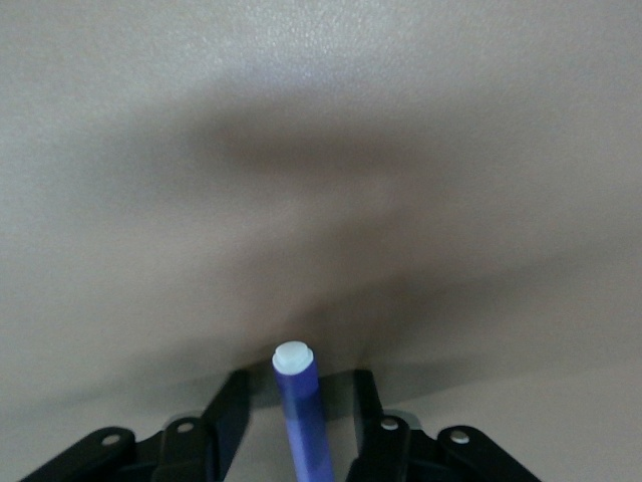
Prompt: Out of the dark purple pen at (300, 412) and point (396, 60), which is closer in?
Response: That would be point (396, 60).

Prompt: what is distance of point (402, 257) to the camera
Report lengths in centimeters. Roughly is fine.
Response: That's 13 cm.

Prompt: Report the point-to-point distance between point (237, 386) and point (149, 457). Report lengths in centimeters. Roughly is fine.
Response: I'd say 4 cm.

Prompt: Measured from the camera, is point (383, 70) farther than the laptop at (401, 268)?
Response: This image doesn't seem to have a laptop in it.

